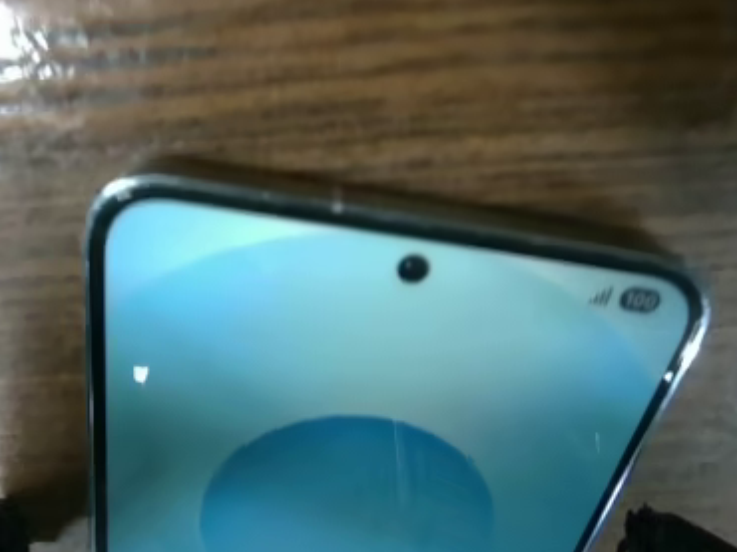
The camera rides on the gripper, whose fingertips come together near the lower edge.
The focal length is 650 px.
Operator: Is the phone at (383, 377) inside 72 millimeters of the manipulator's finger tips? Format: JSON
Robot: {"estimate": true}
